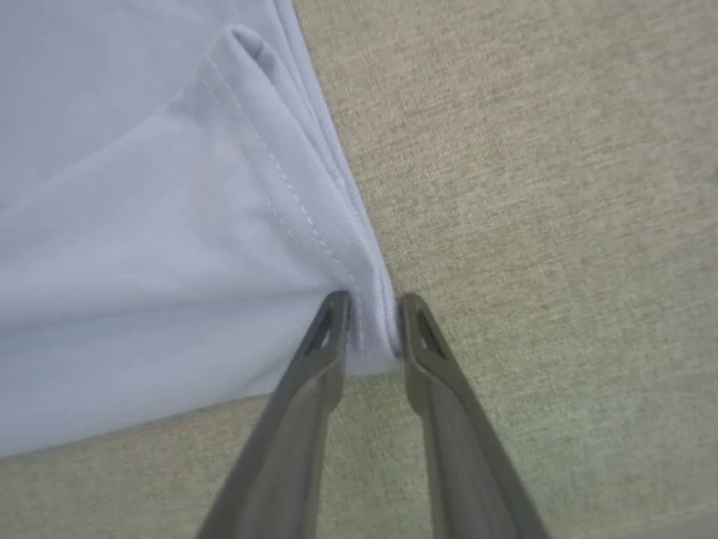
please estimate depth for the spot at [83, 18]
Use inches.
4.5 in
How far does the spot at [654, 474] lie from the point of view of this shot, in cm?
9.2 cm
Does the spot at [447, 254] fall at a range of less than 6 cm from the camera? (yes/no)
no
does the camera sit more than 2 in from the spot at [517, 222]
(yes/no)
yes
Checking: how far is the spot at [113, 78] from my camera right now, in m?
0.113 m
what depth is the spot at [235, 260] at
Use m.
0.104 m
